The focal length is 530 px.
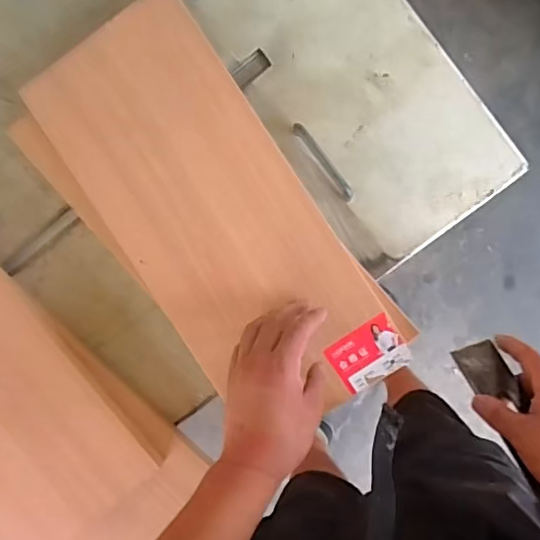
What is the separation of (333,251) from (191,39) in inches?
9.89

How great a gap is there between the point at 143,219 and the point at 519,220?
0.95 meters

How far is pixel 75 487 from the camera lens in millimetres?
573

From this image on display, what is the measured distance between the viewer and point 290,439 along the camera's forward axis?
0.44 m

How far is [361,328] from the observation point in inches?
20.97

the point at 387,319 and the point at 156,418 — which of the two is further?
the point at 156,418

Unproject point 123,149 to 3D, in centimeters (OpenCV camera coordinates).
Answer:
(-14.6, -12.0, 53.3)

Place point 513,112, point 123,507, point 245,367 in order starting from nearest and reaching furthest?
point 245,367 → point 123,507 → point 513,112

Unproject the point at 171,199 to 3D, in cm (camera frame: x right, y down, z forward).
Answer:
(-9.9, -7.0, 53.6)

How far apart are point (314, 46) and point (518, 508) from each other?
0.49 metres

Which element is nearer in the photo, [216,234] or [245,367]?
[245,367]

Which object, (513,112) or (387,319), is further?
(513,112)

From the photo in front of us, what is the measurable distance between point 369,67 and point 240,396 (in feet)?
1.15

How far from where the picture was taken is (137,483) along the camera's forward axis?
22.22 inches

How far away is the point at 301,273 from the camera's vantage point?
1.760 feet

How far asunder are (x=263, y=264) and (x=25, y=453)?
334 mm

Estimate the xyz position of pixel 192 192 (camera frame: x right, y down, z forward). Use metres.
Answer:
(-0.078, -0.077, 0.536)

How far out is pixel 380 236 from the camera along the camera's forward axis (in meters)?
0.56

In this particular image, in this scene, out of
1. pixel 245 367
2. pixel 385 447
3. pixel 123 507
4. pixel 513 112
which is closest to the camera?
pixel 245 367

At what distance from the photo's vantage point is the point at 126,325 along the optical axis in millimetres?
583

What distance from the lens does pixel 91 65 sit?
528 mm

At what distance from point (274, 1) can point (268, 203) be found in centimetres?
20.9

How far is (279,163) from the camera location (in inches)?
20.76
